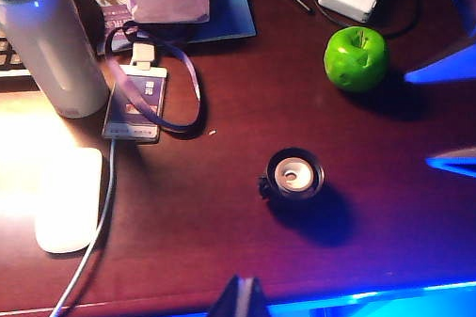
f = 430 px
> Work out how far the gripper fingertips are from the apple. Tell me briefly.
Approximately 43.0cm.
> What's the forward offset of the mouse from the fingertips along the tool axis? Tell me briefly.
26.5cm or so.
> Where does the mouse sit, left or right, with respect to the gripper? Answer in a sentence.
The answer is left.
